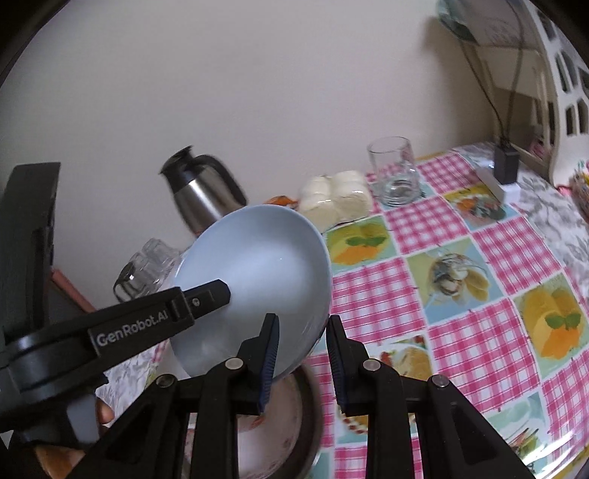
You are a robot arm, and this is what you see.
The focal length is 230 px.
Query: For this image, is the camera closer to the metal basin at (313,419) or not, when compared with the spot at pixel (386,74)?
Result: Yes.
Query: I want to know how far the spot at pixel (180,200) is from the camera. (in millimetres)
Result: It's roughly 423 mm from the lens.
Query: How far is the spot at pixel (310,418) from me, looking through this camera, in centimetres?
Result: 16.2 cm from the camera.
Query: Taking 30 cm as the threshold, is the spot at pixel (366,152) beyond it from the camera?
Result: Yes.
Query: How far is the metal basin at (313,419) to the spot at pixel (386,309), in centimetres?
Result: The distance is about 16.8 cm.
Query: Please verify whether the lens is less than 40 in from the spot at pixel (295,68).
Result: Yes.
